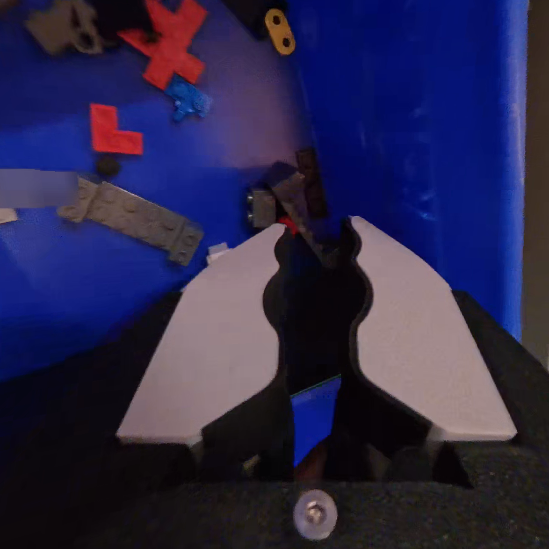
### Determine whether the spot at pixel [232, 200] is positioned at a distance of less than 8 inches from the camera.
Yep.

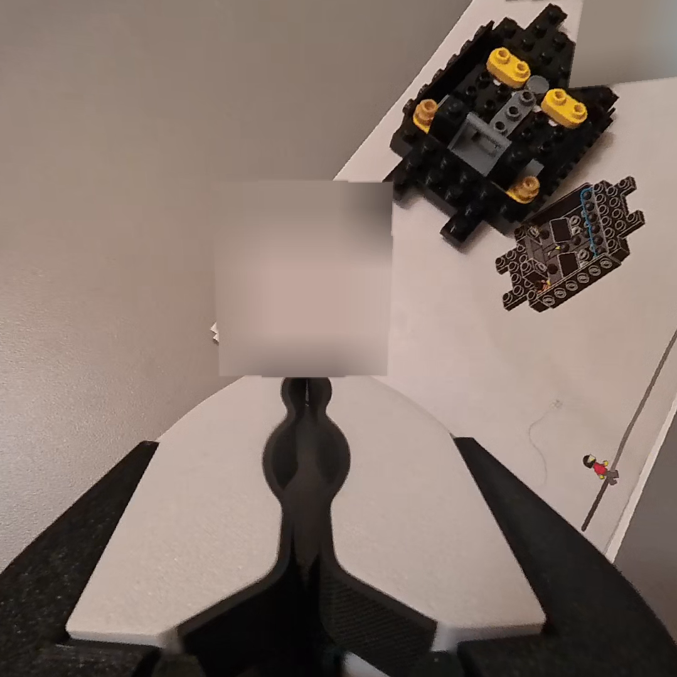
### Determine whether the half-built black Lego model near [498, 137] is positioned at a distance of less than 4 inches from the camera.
Nope.

